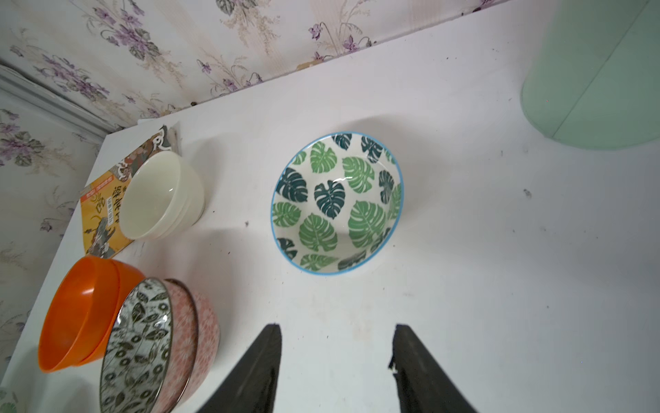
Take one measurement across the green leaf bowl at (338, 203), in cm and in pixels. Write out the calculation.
Physical size ≈ 12.1 cm
Edge pixels: (294, 264), (379, 142)
Apparent size = √((379 - 294)² + (264 - 142)²) = 149 px
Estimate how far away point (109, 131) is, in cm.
59.5
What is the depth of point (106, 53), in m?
0.413
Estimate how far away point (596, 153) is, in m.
0.181
